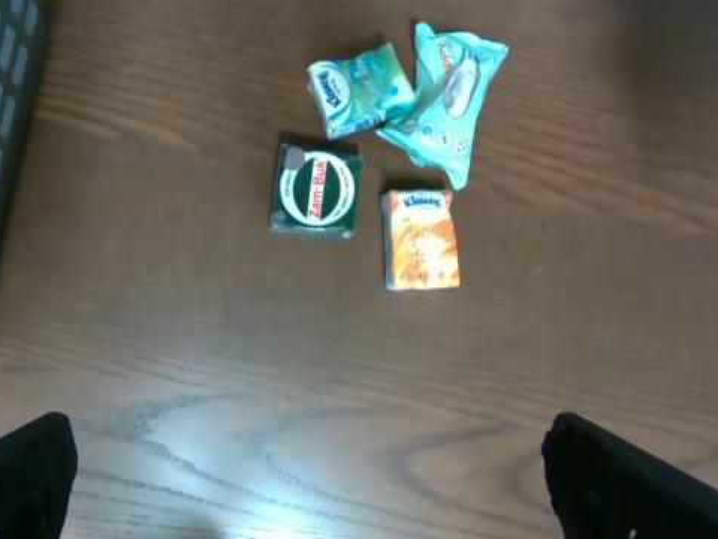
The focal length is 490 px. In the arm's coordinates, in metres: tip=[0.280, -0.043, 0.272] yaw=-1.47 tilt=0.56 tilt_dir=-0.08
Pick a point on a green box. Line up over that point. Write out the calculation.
Green box: pixel (320, 172)
Where the gripper would land: (263, 348)
Gap right in the image ≈ 0.038 m
Gap up in the image ≈ 0.132 m
Image right, in the arm's axes = (cos(yaw), sin(yaw)) = (cos(-1.47), sin(-1.47)) = (0.101, -0.995)
Image up, in the arm's axes = (-sin(yaw), cos(yaw)) = (0.995, 0.101)
Move = gap right × image right + gap up × image up = 0.038 × (0.101, -0.995) + 0.132 × (0.995, 0.101) = (0.135, -0.024) m
Target = tip + move = (0.280, -0.043) + (0.135, -0.024) = (0.415, -0.067) m
Distance to move = √(0.135² + (-0.024)²) = 0.137 m
Lined up before moving (within 0.02 m)? 0.137 ≥ 0.02, so no
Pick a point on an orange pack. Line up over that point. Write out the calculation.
Orange pack: pixel (419, 229)
Where the gripper would land: (263, 348)
Gap right in the image ≈ 0.111 m
Gap up in the image ≈ 0.089 m
Image right, in the arm's axes = (cos(yaw), sin(yaw)) = (cos(-1.47), sin(-1.47)) = (0.101, -0.995)
Image up, in the arm's axes = (-sin(yaw), cos(yaw)) = (0.995, 0.101)
Move = gap right × image right + gap up × image up = 0.111 × (0.101, -0.995) + 0.089 × (0.995, 0.101) = (0.100, -0.101) m
Target = tip + move = (0.280, -0.043) + (0.100, -0.101) = (0.380, -0.144) m
Distance to move = √(0.100² + (-0.101)²) = 0.142 m
Lined up before moving (within 0.02 m)? 0.142 ≥ 0.02, so no
